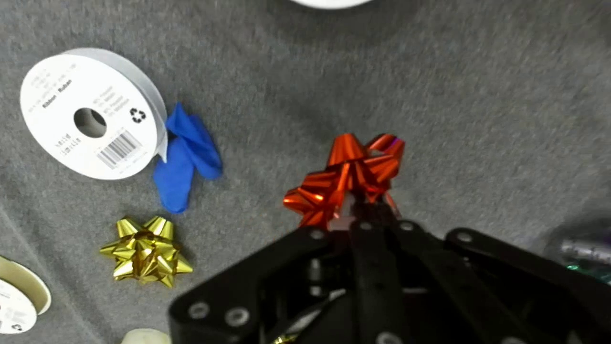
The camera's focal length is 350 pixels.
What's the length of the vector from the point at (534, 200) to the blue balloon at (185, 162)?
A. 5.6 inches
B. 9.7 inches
B. 9.7 inches
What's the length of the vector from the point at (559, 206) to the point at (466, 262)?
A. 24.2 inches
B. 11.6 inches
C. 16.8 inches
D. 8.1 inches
D. 8.1 inches
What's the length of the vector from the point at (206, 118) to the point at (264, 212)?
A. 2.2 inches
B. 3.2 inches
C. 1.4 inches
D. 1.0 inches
B. 3.2 inches
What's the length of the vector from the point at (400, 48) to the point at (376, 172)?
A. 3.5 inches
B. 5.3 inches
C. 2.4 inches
A. 3.5 inches
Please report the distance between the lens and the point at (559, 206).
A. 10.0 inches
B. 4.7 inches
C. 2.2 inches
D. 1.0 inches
A. 10.0 inches
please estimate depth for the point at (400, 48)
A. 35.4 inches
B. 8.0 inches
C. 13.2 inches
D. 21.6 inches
B. 8.0 inches
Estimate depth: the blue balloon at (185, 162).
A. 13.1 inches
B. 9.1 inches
B. 9.1 inches
